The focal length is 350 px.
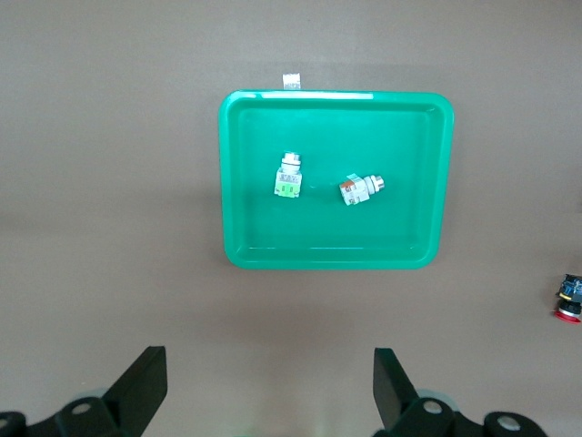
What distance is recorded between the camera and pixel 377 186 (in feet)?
1.701

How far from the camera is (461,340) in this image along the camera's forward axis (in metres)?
0.623

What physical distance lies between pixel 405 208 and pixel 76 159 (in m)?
0.506

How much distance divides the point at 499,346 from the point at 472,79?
1.512 feet

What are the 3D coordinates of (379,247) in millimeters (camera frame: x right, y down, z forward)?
(139, 40, 572)

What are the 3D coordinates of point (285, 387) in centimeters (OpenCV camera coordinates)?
(-1.6, 29.9, 63.8)

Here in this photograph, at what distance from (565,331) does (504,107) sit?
1.373ft

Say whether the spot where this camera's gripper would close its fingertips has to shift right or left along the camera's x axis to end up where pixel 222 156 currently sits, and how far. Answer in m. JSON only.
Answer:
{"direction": "left", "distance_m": 0.090}

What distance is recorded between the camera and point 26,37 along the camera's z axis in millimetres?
477

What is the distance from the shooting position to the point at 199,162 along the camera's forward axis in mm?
529

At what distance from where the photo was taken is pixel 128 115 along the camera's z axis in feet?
1.664

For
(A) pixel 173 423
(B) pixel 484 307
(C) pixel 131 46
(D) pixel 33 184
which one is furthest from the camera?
(A) pixel 173 423

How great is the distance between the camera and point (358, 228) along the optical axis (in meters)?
0.563

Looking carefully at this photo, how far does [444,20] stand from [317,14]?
6.98 inches

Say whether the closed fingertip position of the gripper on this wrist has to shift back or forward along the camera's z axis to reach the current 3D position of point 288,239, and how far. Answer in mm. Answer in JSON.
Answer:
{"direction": "forward", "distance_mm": 399}

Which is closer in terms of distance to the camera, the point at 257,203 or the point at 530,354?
the point at 257,203

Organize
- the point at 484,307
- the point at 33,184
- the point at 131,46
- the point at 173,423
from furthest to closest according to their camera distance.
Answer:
the point at 173,423 > the point at 484,307 > the point at 33,184 > the point at 131,46

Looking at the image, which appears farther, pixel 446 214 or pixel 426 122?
pixel 446 214

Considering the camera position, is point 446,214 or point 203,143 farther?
point 446,214

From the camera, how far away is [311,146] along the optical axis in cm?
52.7

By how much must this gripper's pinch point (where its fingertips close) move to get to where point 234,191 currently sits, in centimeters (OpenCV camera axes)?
(-7.7, -10.7, 35.2)

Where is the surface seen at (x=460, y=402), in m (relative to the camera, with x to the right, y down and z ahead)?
(0.314, 0.340, 0.659)

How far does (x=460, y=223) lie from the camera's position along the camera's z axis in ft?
1.861

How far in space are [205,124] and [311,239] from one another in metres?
0.238

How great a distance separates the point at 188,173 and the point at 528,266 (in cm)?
57.8

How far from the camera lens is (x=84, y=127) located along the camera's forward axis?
1.671 ft

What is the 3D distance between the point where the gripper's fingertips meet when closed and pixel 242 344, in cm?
47.9
